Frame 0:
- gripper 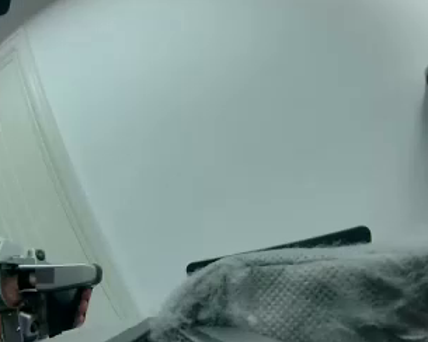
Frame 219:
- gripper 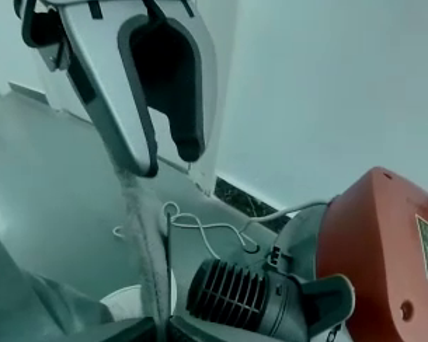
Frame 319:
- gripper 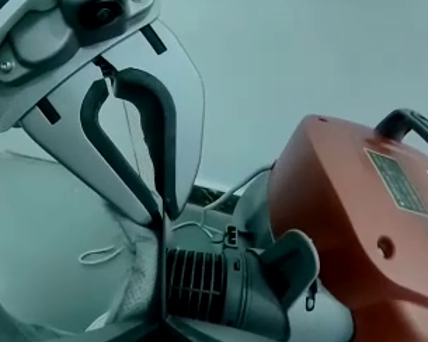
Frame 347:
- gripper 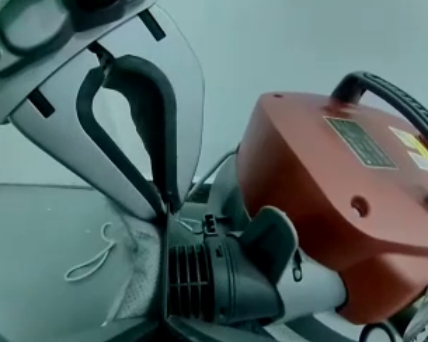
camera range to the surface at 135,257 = 10.7cm
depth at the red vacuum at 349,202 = 11.4cm
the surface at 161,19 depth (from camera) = 10.4cm
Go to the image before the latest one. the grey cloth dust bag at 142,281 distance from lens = 10.7cm
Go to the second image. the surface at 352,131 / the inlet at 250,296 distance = 43.4cm
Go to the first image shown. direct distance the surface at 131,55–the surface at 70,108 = 31.7cm
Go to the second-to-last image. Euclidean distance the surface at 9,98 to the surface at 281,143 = 53.2cm
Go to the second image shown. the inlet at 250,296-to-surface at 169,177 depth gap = 59.2cm
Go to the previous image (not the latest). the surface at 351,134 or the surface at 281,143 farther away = The surface at 281,143
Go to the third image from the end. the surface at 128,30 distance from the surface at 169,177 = 64.2cm
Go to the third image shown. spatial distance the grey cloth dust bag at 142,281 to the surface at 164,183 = 6.2cm
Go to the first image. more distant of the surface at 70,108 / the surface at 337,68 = The surface at 337,68
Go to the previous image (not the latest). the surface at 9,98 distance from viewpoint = 7.5cm
